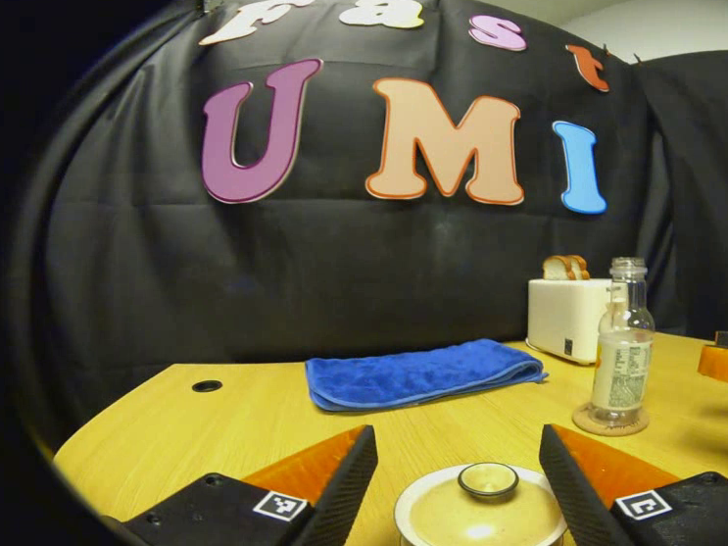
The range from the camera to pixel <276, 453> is 25 centimetres.
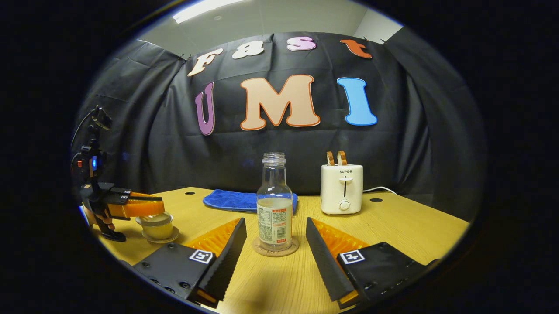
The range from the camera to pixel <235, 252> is 9 centimetres.
